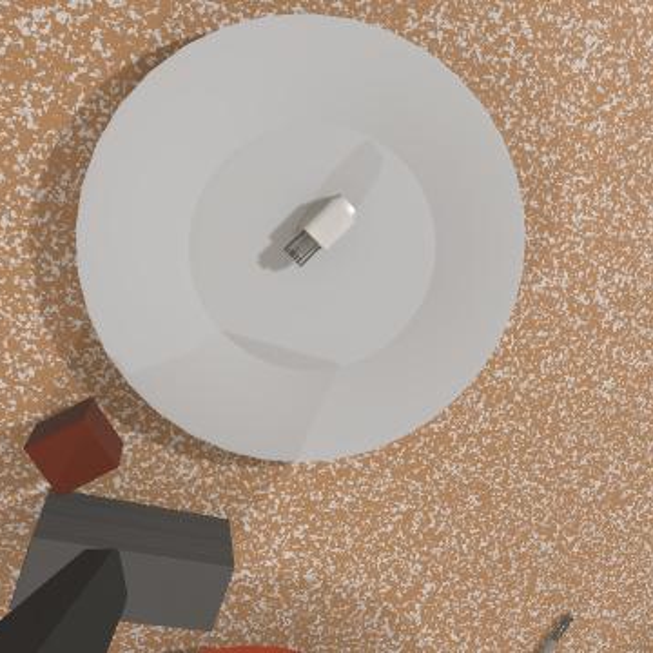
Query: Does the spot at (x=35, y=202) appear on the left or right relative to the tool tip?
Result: left
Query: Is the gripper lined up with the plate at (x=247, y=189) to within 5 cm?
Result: nope
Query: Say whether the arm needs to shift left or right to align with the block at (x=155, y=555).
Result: left
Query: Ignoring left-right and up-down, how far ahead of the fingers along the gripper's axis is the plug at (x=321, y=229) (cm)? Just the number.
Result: 27
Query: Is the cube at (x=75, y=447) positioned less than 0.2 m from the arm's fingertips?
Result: nope
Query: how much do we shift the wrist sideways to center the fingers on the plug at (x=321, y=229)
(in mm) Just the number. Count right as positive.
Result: -53
